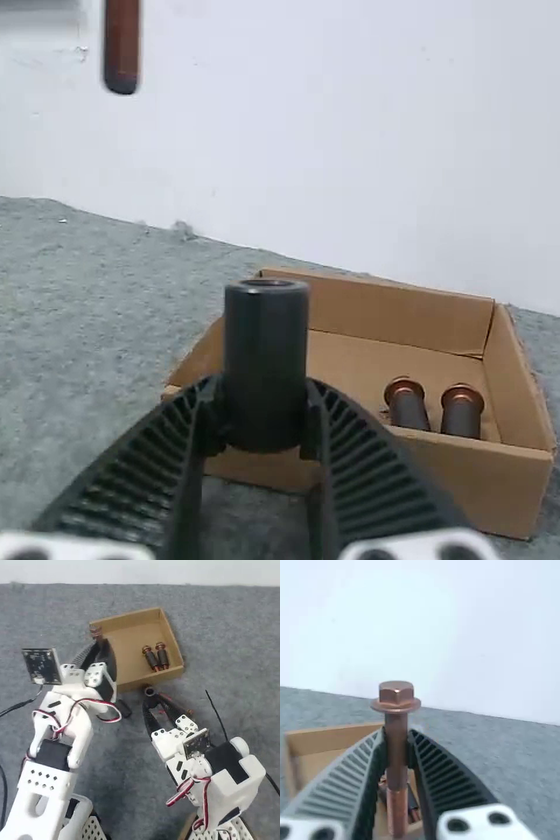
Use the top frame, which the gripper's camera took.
| the sleeve @ (x=266, y=363) distance from lens | 4in |
| point (x=157, y=131) distance from lens | 21in |
| point (x=442, y=353) distance from lens | 14in |
| point (x=518, y=272) distance from lens | 17in |
| point (x=541, y=209) distance from lens | 16in |
| point (x=164, y=105) distance from lens | 21in |
| lens-to-point (x=86, y=299) distance | 15in |
| range to point (x=381, y=367) | 13in |
